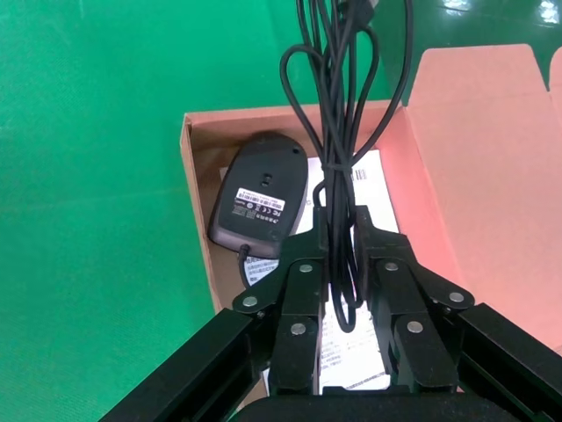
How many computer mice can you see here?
There is one computer mouse.
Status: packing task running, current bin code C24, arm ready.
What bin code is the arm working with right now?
The bin code is C24.
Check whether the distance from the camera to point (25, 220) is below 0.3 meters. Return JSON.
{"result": true}
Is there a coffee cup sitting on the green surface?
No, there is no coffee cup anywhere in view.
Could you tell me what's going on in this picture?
A black gripper is holding a tied bundle of black cable above an open cardboard box on a shiny green surface. Inside the box, a black computer mouse lies with its underside showing, next to some white printed paper.
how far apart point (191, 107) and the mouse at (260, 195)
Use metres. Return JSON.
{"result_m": 0.092}
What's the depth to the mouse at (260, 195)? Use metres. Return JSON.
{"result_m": 0.269}
